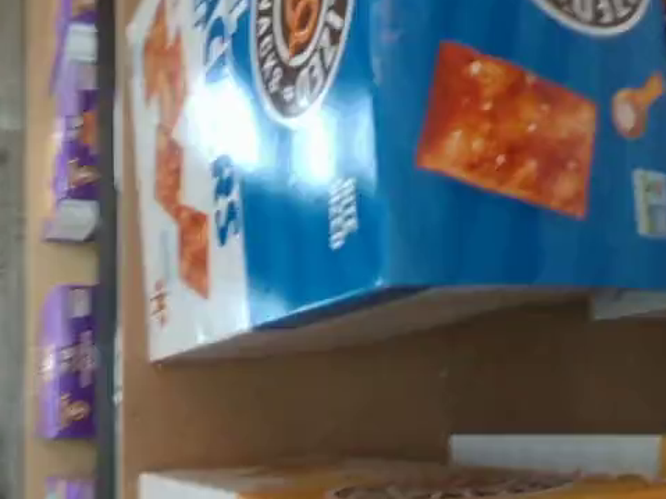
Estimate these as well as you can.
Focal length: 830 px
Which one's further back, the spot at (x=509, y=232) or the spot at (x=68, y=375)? The spot at (x=68, y=375)
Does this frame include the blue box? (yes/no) Yes
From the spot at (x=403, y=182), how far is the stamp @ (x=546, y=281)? Not in the image
